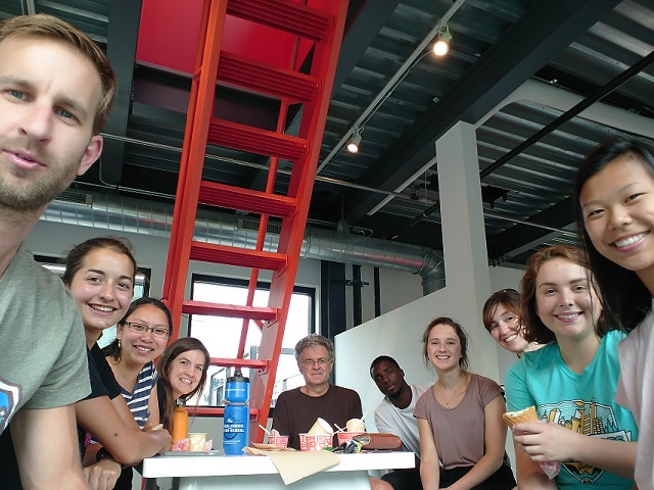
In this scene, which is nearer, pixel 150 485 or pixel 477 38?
pixel 150 485

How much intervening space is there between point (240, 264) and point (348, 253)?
3502 millimetres

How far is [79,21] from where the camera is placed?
4.05 m

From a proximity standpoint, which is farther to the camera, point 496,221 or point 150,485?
point 496,221

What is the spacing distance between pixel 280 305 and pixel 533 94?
2.86 meters

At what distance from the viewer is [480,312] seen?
13.0ft

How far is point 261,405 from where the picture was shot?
298 cm

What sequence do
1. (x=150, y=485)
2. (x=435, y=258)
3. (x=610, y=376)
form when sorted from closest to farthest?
(x=610, y=376) < (x=150, y=485) < (x=435, y=258)

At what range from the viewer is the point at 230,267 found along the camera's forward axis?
23.1 ft

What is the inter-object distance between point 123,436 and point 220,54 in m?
1.86

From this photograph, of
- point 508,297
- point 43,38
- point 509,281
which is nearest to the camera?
point 43,38

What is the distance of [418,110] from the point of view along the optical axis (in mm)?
5037

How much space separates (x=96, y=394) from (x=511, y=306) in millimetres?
2047

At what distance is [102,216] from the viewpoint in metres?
5.47

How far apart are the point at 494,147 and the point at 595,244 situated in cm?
466

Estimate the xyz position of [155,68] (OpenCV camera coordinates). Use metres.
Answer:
(-1.36, -1.40, 4.33)

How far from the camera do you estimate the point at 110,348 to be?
7.56 feet

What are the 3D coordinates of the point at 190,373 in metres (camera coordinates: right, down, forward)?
(-0.66, 0.62, 2.63)

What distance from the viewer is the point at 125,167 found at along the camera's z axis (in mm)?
6131

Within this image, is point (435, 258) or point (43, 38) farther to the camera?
point (435, 258)

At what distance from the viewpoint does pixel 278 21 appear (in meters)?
2.83

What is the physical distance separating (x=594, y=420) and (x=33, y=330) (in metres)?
1.45

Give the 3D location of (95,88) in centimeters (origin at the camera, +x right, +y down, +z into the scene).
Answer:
(-43, -29, 100)
